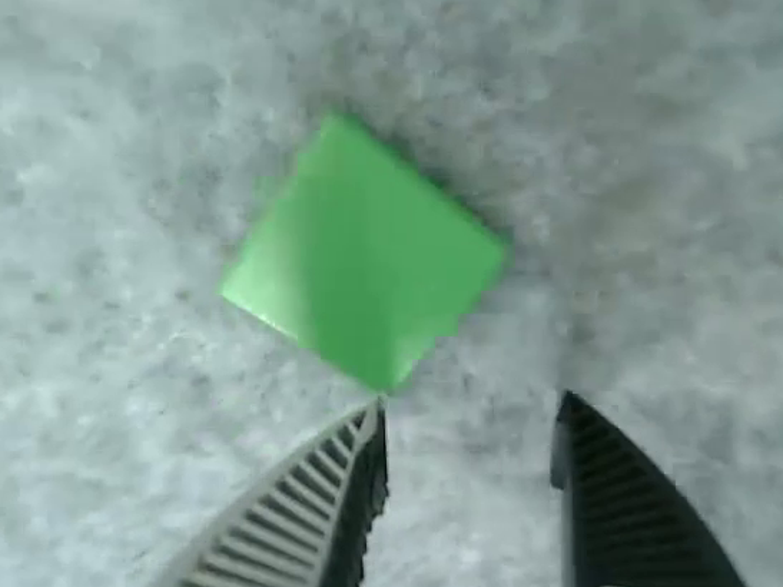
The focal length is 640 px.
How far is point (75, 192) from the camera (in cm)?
11.2
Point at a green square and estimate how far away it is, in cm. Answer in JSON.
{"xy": [364, 264], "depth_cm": 10.6}
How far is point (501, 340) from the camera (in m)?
0.126
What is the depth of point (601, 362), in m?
0.129
